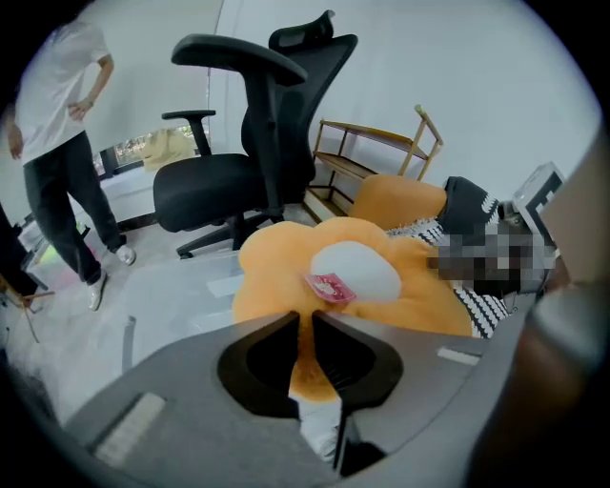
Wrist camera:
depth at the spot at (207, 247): 27.4 inches.
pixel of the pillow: (362, 276)
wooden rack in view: Yes.
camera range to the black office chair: 11.6 inches.
